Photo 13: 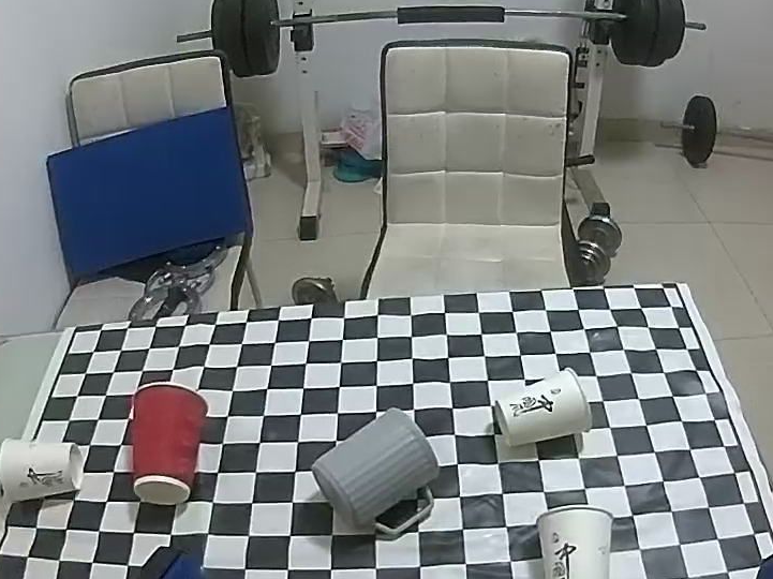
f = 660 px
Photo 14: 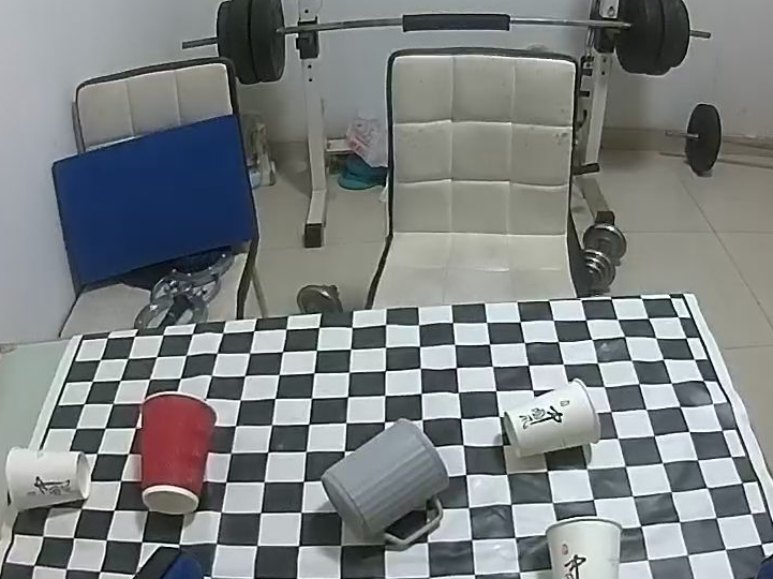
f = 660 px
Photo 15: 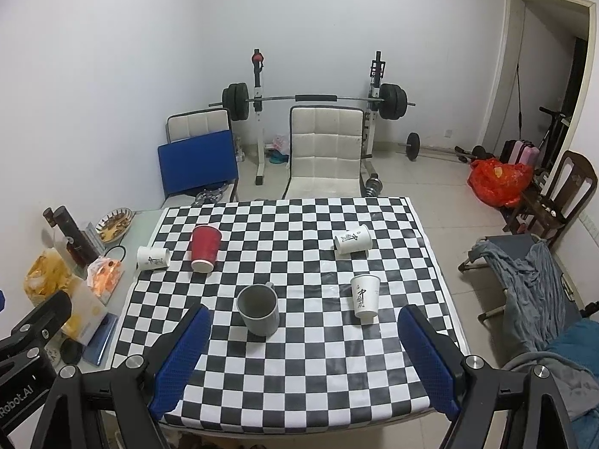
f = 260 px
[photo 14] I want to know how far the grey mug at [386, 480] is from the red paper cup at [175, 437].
23.7 cm
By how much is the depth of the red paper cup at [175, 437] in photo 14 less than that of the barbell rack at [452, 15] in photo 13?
124.4 cm
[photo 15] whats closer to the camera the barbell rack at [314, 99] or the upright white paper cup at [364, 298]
The upright white paper cup
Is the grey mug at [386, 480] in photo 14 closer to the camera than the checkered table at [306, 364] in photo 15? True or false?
False
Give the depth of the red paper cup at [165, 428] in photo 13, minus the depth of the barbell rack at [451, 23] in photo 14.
-126.3 cm
